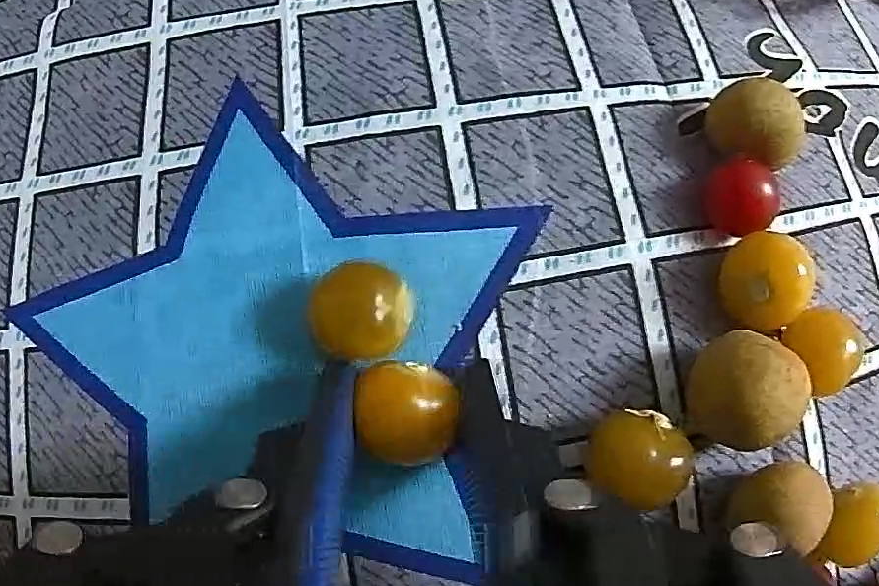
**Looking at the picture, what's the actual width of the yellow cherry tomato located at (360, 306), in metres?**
0.021 m

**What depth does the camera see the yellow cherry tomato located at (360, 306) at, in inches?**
4.6 in

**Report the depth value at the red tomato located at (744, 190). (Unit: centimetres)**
12.7 cm

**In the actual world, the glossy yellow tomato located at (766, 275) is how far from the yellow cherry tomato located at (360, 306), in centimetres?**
8.8 cm

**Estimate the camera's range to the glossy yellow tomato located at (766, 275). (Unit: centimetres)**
11.6 cm

